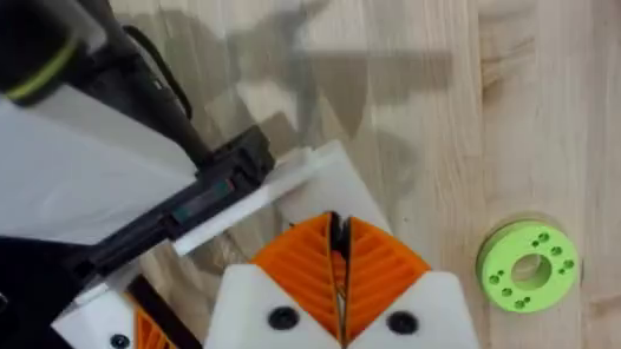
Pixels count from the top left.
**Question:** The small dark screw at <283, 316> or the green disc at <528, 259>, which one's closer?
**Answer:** Between the green disc at <528, 259> and the small dark screw at <283, 316>, the lens is nearest to the small dark screw.

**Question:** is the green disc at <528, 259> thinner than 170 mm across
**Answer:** Yes.

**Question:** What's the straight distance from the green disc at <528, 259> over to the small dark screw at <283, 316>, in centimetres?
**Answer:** As the crow flies, the green disc at <528, 259> to the small dark screw at <283, 316> is 35.0 cm.

